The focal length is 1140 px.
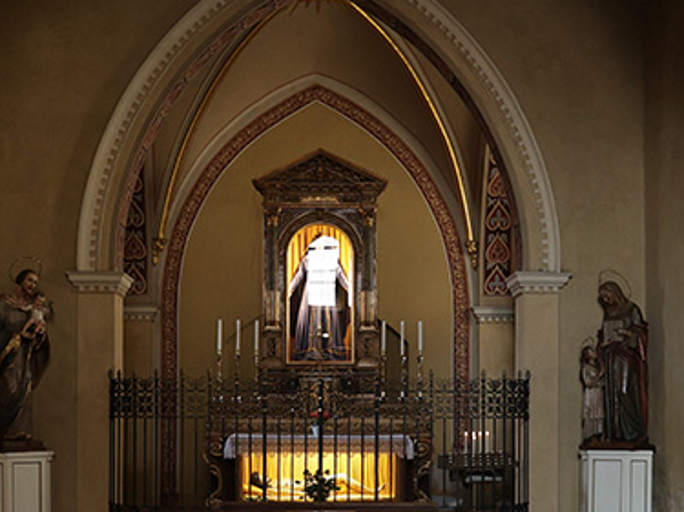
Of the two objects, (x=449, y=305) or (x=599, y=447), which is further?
(x=449, y=305)

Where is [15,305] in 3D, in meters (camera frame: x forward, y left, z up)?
(10.57, 3.06, -0.46)

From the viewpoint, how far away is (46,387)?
36.9 ft

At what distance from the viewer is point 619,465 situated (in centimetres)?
1100

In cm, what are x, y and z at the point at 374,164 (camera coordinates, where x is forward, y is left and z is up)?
(1978, -54, 152)

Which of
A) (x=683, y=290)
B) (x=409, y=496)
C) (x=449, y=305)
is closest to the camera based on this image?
(x=683, y=290)

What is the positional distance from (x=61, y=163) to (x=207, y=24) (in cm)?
206

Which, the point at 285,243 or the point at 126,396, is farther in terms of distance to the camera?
the point at 285,243

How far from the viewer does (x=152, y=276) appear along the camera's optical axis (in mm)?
16742

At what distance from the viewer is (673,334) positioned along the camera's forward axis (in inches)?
432

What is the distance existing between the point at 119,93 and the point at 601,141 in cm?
491

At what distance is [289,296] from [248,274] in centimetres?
81

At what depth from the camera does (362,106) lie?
1825 cm

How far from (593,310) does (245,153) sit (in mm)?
9237

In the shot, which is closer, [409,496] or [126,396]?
[126,396]

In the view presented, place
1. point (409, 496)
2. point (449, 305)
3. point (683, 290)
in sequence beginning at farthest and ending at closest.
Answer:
point (449, 305) > point (409, 496) > point (683, 290)

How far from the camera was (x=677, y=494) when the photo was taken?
10.7 meters

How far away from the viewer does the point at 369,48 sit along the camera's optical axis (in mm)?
17491

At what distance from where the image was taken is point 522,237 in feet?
39.7

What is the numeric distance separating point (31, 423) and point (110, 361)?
3.30 feet

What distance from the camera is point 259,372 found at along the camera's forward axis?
18.5 meters

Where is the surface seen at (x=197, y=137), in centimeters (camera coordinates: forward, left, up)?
(1790, 224, 181)

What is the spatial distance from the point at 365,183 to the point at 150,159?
419 cm
